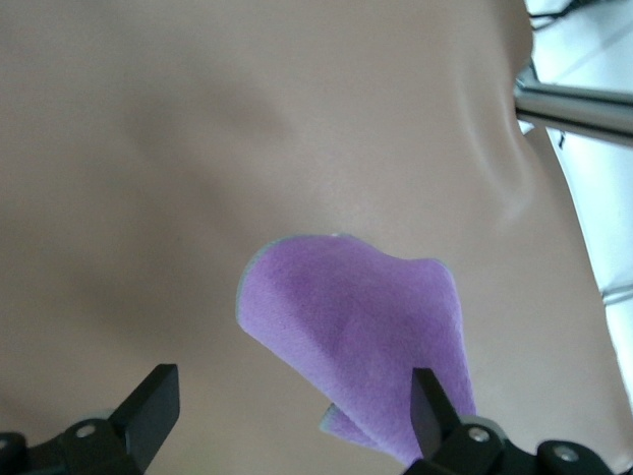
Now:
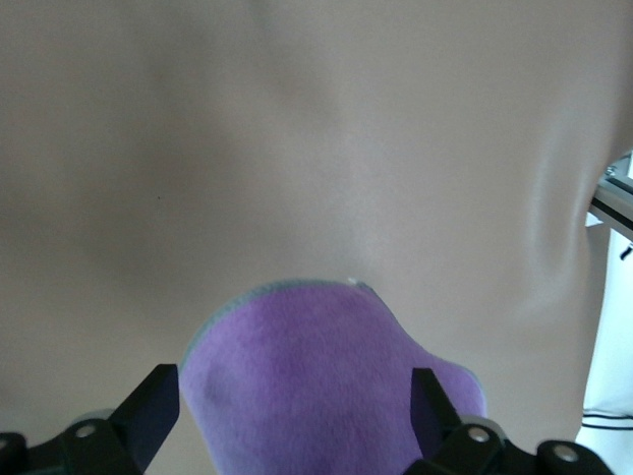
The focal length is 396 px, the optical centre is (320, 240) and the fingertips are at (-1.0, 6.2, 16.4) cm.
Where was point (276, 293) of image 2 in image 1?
[279, 244]
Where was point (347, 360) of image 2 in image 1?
[340, 270]
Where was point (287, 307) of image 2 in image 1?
[289, 250]
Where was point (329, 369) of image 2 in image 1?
[328, 275]
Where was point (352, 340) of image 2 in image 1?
[341, 260]
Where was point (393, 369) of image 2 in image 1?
[376, 271]
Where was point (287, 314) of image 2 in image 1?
[291, 253]
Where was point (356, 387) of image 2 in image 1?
[350, 281]
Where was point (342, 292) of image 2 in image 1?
[327, 238]
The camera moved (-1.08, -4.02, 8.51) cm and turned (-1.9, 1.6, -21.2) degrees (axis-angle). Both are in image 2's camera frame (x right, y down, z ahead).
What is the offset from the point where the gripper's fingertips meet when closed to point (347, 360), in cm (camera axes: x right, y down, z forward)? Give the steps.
In image 1: (340, 270)
Lens distortion: small
Without the rotation = (340, 270) rotated by (1.9, -1.6, 21.2) degrees = (319, 260)
Disparity in y = 260 - 360 = -100 px
Pixels from centre = 260 - 240 = 20 px
Depth = (focal length * move down - pixels from centre * move ahead) / disparity = (396 * (-4.02) - 20 * 8.51) / (-100) = (-1591.92 - 170.2) / (-100) = -1762.12 / (-100) = 17.6 cm
Right of the camera = (x - centre x) * depth / focal length = (347 - 320) * 17.6 / 396 = 1.2 cm
Down from the camera = (y - centre y) * depth / focal length = (360 - 240) * 17.6 / 396 = 5.3 cm
Offset = (right, down, depth) - fingertips = (1.2, 5.3, 17.6) - (-1.0, 6.2, 16.4) = (2.2, -0.9, 1.2) cm
Would the fingertips close on that exact spot? maybe
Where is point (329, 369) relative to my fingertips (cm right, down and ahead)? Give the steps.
In image 1: (328, 275)
Lens distortion: small
Without the rotation = (328, 275) rotated by (1.9, -1.6, 21.2) degrees = (306, 261)
Disparity in y = 261 - 369 = -108 px
Pixels from centre = 261 - 240 = 21 px
Depth = (focal length * move down - pixels from centre * move ahead) / disparity = (396 * (-4.02) - 21 * 8.51) / (-108) = (-1591.92 - 178.71) / (-108) = -1770.63 / (-108) = 16.4 cm
Right of the camera = (x - centre x) * depth / focal length = (329 - 320) * 16.4 / 396 = 0.4 cm
Down from the camera = (y - centre y) * depth / focal length = (369 - 240) * 16.4 / 396 = 5.3 cm
Offset = (right, down, depth) - fingertips = (0.4, 5.3, 16.4) - (-1.0, 6.2, 16.4) = (1.4, -0.9, 0.0) cm
Would the fingertips close on that exact spot? yes
